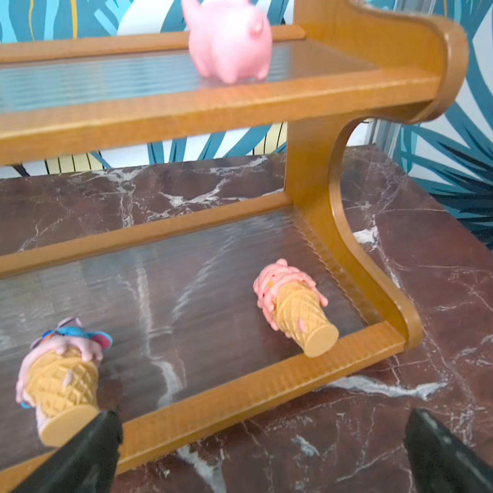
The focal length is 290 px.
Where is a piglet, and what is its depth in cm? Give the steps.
Position in the image: (229, 46)
Edge pixels: (189, 41), (271, 41)
Size in the image = 271 − 189 = 82 px
Real size ≈ 3.7 cm
Depth = focal length × real size ÷ size in the image = 290 × 3.7 ÷ 82 = 13.1 cm
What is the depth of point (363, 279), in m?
0.22
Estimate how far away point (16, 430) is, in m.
0.18
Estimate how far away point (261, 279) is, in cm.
20.3
